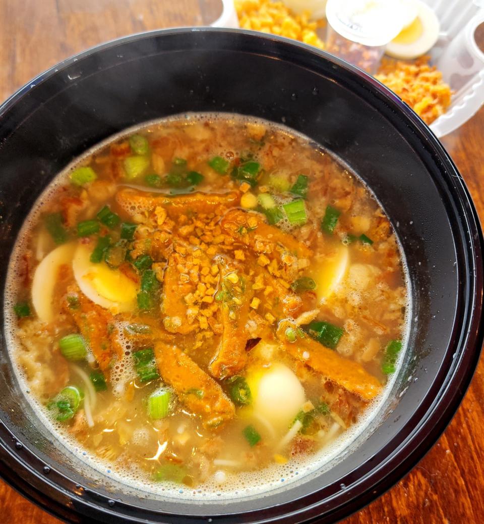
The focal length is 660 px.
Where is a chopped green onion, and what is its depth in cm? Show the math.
Position in the image: (325, 333)
Edges: (307, 326), (339, 339)
Size in the image = sqrt((339 - 307)^2 + (339 - 326)^2) = 35 px
Physical size: about 1.5 cm
Distance = focal length * physical size / size in the image = 660 * 1.5 / 35 = 28.3 cm
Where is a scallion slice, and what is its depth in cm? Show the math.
Position in the image: (390, 357)
Edges: (385, 374), (396, 340)
Size in the image = sqrt((396 - 385)^2 + (374 - 340)^2) = 36 px
Physical size: about 1.5 cm
Distance = focal length * physical size / size in the image = 660 * 1.5 / 36 = 27.5 cm
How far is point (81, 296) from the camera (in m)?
0.289
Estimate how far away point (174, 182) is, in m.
0.315
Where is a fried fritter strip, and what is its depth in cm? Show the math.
Position in the image: (175, 203)
Edges: (116, 201), (238, 202)
Size in the image = sqrt((238 - 116)^2 + (202 - 201)^2) = 122 px
Physical size: about 5.7 cm
Distance = focal length * physical size / size in the image = 660 * 5.7 / 122 = 30.8 cm
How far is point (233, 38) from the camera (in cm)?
27.8
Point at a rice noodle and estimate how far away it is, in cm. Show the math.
Position in the image: (86, 385)
Edges: (74, 364), (95, 407)
Size in the image = sqrt((95 - 74)^2 + (407 - 364)^2) = 48 px
Physical size: about 2.0 cm
Distance = focal length * physical size / size in the image = 660 * 2.0 / 48 = 27.5 cm
